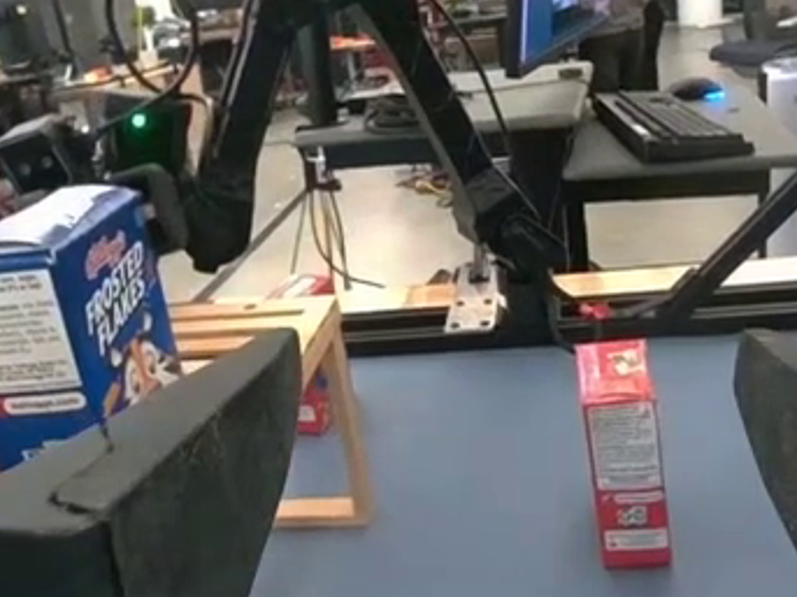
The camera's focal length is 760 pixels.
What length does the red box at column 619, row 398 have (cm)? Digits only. 13.3
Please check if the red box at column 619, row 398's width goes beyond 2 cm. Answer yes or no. Yes
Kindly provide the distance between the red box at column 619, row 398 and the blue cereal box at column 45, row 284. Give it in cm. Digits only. 29.5
